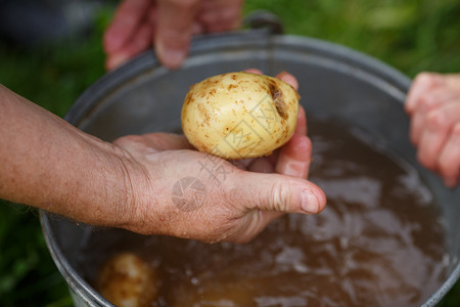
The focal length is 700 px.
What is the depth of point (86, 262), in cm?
55.9
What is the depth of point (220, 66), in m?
0.633
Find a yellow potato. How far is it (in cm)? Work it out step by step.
Position in the image: (239, 115)
Endpoints: (181, 119), (297, 111)
Span in pixels = sqrt((297 - 181)**2 + (119 - 111)**2) = 116 px
True span ~ 8.0 cm
Depth = focal length * true span / span in pixels = 700 * 8.0 / 116 = 48.3 cm
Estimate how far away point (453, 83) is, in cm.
61.5
